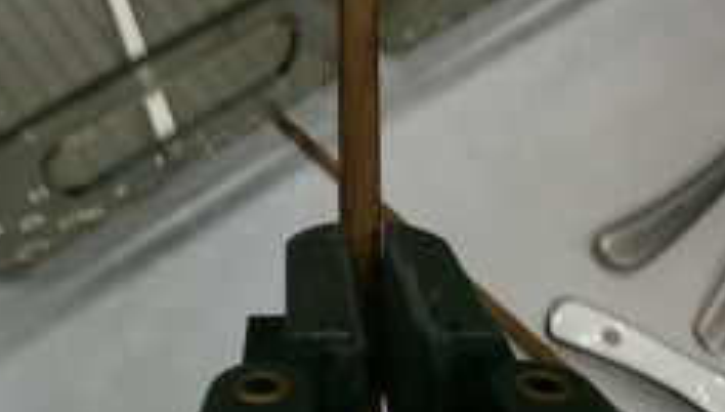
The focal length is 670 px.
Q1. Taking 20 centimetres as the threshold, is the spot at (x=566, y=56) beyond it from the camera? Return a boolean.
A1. true

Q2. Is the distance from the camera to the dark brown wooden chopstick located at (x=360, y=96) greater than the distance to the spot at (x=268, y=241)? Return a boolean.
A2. false

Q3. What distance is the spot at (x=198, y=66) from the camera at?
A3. around 17.7 centimetres

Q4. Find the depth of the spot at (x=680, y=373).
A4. around 22.9 centimetres

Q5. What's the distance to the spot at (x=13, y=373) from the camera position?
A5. around 19.8 centimetres

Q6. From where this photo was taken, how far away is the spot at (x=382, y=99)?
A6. around 26.1 centimetres

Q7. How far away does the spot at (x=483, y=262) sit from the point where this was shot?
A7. around 24.5 centimetres

